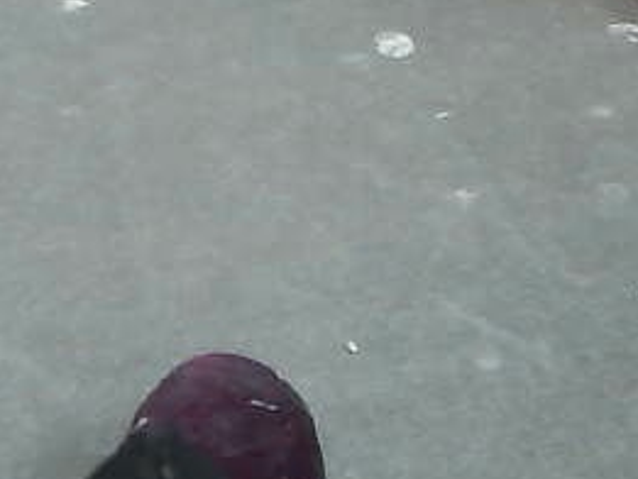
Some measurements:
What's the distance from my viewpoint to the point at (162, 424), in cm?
22.5 centimetres, roughly.
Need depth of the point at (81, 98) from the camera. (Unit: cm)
Its depth is about 42.4 centimetres.
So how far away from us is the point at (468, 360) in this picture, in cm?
Looks like 30.7 centimetres.
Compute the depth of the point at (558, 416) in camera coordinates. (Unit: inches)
Estimated at 11.5 inches.
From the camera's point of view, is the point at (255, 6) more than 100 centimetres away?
no
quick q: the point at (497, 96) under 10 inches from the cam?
no
